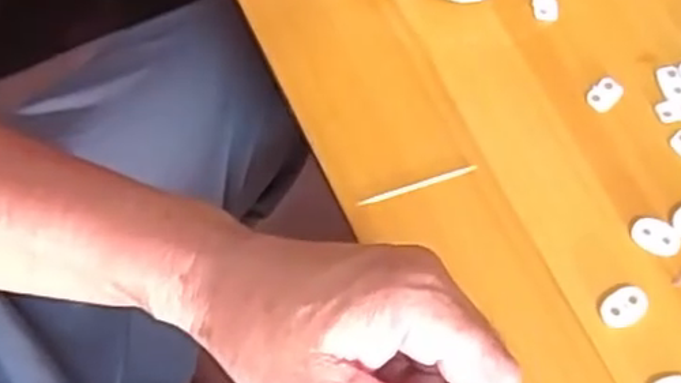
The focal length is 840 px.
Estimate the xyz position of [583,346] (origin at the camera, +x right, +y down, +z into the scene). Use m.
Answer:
(0.110, 0.070, 0.374)

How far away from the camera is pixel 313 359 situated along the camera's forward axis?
0.960ft

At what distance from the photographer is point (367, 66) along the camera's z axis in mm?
437

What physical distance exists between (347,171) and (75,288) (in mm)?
138

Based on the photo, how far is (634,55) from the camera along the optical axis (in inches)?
17.16

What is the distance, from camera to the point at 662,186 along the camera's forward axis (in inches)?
15.99

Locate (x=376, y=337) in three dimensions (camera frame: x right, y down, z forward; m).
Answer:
(0.013, 0.051, 0.297)

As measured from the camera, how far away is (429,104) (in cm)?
42.8

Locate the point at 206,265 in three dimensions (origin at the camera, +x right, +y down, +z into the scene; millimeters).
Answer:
(-49, 27, 314)

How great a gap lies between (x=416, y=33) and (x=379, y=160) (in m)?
0.079

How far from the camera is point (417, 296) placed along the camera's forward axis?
0.970ft

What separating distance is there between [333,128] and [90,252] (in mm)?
145

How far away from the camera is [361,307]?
0.295 m

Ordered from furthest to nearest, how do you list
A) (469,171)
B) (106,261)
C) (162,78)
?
(162,78), (469,171), (106,261)

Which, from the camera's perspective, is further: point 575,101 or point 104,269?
point 575,101

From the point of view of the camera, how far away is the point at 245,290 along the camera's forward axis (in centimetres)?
30.5

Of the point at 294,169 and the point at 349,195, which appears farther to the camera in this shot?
the point at 294,169

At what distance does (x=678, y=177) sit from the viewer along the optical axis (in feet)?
1.337

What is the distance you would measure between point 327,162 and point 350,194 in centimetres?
2.1

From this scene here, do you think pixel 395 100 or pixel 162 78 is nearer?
pixel 395 100

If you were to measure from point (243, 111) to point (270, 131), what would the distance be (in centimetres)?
2.2

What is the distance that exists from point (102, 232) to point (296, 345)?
87 mm

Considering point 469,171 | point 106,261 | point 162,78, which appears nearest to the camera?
point 106,261
